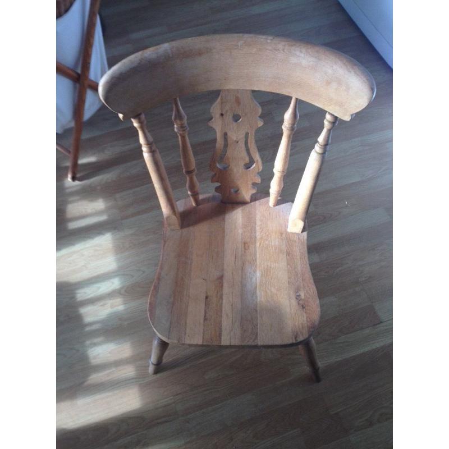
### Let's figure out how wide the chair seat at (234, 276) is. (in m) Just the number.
0.3

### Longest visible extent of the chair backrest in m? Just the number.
0.5

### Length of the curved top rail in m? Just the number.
0.5

